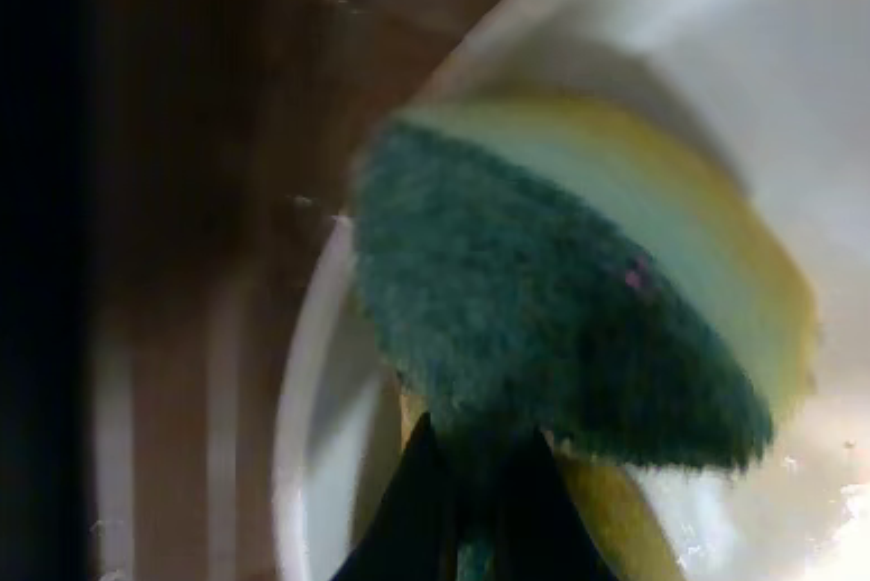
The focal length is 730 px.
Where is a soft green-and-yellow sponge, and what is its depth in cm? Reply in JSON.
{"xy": [572, 301], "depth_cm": 7.7}
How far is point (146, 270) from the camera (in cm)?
11.9
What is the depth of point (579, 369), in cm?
7.9
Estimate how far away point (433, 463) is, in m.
0.079
